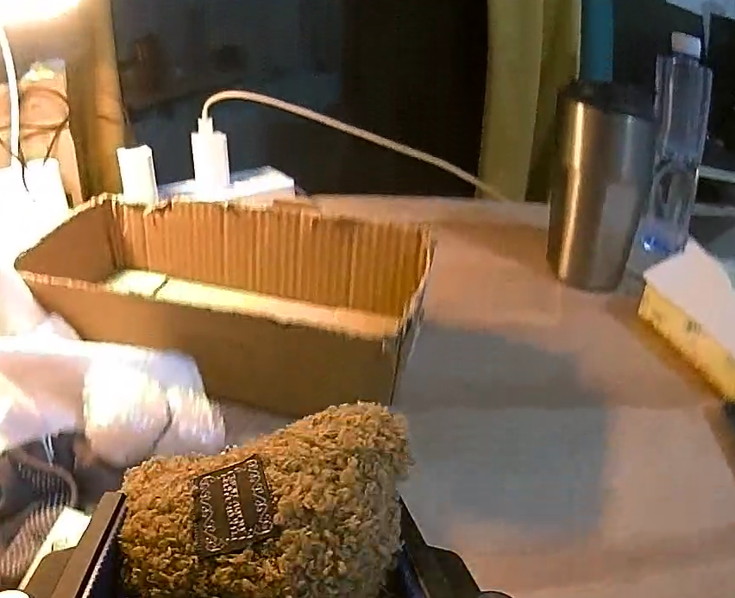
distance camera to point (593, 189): 15.4 inches
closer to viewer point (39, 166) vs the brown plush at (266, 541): the brown plush at (266, 541)
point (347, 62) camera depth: 37.2 inches
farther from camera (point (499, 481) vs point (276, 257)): point (276, 257)
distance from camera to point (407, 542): 3.8 inches
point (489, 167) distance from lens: 39.0 inches
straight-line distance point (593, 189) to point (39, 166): 20.6 inches
